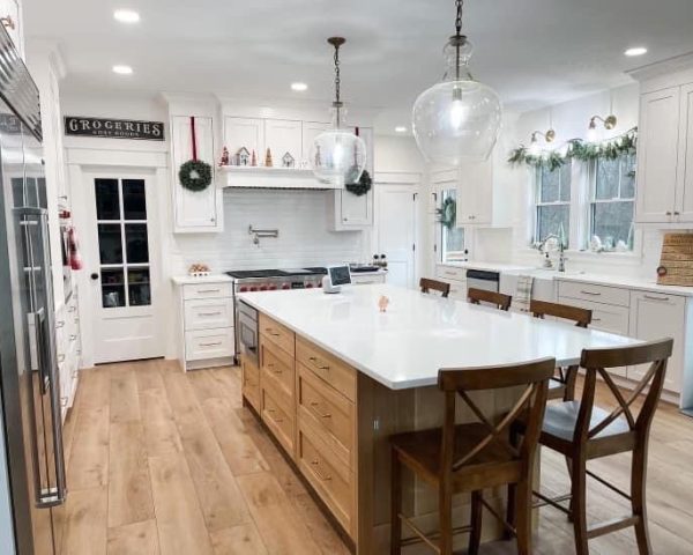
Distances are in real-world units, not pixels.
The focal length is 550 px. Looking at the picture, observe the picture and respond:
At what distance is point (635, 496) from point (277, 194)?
15.7 feet

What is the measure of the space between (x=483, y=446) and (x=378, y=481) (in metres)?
0.58

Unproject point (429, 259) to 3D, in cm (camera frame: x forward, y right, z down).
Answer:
(814, 123, -27)

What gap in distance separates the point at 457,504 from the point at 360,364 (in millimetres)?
870

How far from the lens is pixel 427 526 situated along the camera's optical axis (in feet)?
7.67

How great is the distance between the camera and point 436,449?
2.08 m

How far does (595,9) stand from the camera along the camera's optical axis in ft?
11.0

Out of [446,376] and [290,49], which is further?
[290,49]

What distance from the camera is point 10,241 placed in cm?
140

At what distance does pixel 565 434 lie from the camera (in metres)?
2.16

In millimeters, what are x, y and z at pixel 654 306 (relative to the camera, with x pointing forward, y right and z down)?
(4285, 2407, 230)

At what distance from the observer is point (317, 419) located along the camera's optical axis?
2.67 meters

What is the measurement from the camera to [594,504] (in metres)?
2.79

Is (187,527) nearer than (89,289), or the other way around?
(187,527)

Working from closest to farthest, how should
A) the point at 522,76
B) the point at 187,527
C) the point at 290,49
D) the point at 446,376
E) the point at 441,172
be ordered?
1. the point at 446,376
2. the point at 187,527
3. the point at 290,49
4. the point at 522,76
5. the point at 441,172

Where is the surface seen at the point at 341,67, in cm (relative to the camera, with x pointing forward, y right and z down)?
(449, -4, -172)

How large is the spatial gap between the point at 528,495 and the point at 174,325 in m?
4.57

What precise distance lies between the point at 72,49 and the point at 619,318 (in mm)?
4753

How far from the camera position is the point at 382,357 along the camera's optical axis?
84.5 inches

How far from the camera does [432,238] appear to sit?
317 inches

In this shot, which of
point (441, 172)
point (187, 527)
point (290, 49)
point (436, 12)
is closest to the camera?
point (187, 527)

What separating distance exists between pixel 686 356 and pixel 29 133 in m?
4.40

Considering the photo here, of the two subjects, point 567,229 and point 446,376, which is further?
point 567,229
